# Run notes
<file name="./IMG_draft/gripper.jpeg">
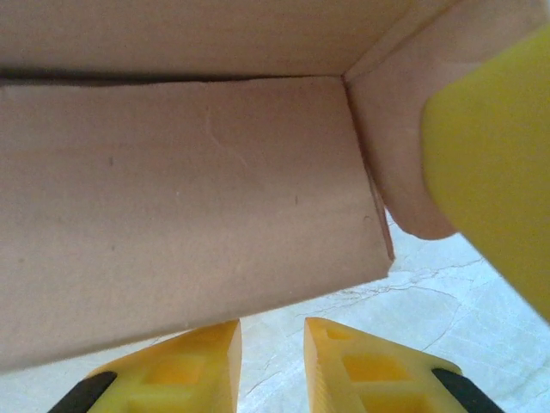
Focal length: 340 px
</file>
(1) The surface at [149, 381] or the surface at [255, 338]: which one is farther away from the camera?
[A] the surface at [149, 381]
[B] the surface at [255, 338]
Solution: B
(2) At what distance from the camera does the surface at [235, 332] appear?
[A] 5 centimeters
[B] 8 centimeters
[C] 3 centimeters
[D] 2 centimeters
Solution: B
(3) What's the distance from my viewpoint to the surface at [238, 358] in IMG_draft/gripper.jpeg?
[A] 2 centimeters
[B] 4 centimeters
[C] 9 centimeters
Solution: C
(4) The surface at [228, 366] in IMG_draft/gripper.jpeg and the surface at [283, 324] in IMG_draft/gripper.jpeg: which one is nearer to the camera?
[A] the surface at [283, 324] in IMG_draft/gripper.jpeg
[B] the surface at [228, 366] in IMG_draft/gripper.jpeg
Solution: B
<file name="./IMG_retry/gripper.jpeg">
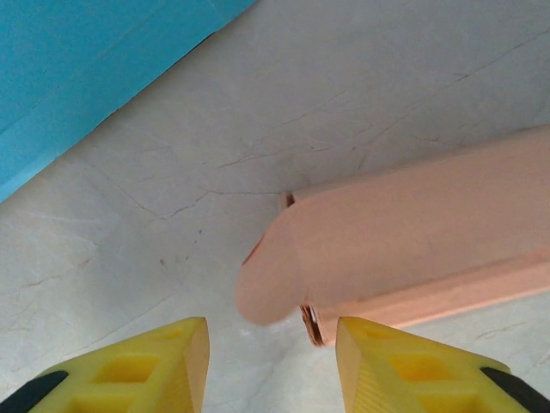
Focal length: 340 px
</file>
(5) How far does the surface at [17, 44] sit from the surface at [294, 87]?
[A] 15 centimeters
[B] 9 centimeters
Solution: A
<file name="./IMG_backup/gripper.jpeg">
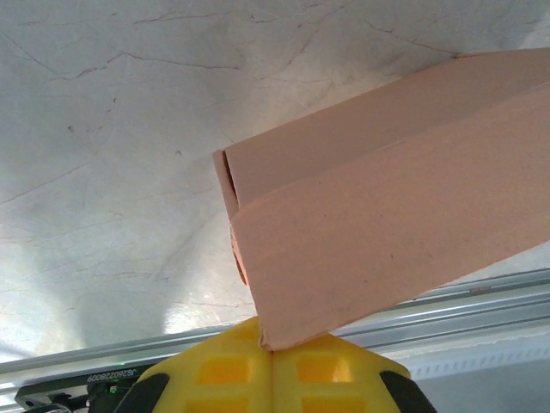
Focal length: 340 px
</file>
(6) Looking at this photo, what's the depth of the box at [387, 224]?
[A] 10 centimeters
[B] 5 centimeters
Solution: A
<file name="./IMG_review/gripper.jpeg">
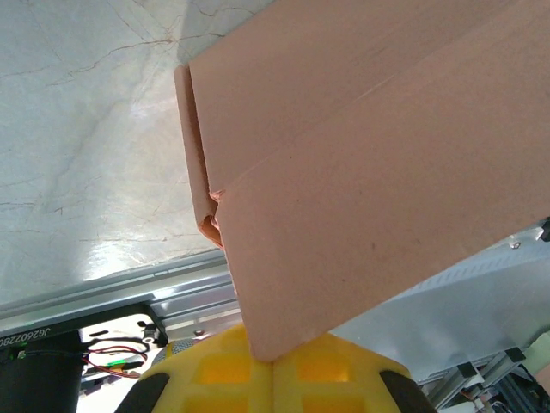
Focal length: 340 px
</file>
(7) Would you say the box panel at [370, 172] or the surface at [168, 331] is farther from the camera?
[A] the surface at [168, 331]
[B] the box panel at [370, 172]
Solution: A
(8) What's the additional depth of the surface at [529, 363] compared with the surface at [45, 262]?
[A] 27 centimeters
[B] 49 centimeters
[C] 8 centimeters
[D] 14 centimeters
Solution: B
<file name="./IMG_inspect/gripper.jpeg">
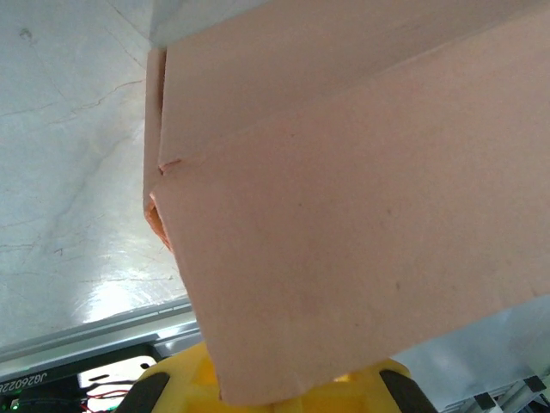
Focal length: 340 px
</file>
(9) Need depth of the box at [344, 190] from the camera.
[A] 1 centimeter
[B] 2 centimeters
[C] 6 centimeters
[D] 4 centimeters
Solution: C
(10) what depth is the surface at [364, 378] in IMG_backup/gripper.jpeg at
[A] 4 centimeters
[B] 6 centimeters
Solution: B
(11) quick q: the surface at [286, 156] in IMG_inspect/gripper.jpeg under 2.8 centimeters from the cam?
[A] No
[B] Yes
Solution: A
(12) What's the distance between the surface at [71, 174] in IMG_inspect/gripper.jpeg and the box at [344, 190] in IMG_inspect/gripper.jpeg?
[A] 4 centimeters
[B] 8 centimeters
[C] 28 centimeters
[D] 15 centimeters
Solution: D
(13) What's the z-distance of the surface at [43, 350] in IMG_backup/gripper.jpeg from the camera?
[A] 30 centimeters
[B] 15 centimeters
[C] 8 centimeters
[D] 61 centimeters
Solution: A
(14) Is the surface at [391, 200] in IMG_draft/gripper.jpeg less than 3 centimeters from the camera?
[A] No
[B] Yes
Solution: A
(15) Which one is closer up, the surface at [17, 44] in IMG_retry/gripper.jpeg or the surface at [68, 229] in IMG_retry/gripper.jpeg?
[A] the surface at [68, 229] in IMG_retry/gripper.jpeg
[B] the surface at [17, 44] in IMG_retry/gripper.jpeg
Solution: B
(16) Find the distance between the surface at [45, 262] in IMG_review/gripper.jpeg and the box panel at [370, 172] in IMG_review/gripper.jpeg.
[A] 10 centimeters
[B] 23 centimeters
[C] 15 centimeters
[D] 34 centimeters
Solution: B
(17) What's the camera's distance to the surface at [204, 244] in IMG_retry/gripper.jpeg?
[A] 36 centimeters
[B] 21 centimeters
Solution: B
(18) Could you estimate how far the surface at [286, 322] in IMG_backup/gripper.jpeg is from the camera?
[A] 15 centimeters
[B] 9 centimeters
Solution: B
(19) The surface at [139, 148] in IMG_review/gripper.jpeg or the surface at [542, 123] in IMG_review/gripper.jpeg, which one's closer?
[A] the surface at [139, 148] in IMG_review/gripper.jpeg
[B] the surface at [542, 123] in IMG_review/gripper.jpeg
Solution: B
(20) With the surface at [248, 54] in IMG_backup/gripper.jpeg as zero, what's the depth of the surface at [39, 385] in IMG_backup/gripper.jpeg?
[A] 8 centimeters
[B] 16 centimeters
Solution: B
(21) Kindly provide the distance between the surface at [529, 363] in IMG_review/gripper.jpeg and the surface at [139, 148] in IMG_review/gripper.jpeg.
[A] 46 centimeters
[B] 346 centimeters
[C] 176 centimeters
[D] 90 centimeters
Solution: D
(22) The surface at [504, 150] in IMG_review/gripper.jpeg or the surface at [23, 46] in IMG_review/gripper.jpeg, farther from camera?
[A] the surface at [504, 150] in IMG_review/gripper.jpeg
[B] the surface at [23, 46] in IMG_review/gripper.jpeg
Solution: B
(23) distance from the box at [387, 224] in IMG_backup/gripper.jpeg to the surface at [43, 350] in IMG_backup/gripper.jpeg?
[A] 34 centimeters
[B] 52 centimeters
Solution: A
